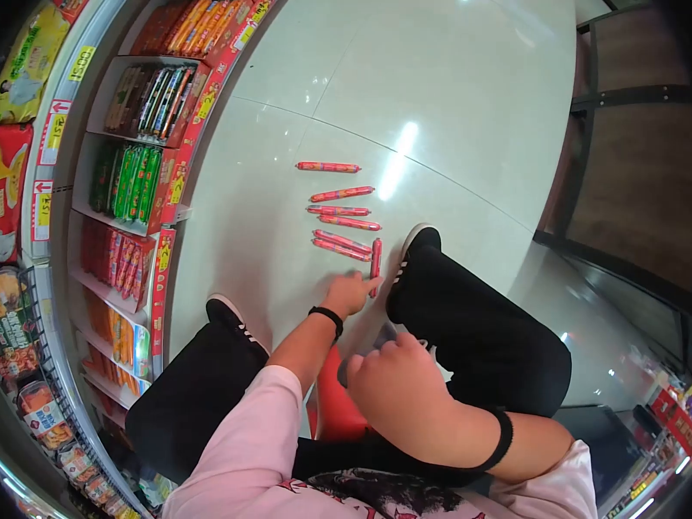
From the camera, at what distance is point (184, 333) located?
75.8 centimetres

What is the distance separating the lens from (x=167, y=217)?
524 mm

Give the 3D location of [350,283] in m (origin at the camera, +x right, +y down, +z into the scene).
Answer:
(0.010, 0.058, 0.636)

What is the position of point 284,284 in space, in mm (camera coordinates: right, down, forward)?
(-178, 73, 756)

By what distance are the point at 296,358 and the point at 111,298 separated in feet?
1.801

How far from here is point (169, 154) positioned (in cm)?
44.4

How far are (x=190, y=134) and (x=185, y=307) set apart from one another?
0.543m

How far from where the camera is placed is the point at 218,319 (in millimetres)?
718

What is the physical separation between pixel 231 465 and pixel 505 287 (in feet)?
3.222

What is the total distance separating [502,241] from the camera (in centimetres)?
77.3

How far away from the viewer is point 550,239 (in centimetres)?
74.2

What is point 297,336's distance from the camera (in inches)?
17.11

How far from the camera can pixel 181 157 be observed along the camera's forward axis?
1.586 ft

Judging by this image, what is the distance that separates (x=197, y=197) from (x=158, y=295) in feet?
1.007

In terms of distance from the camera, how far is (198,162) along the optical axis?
25.90 inches

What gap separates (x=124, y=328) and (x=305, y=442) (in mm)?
576

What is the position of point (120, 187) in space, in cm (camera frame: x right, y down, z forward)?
(-50.8, -16.9, 42.3)
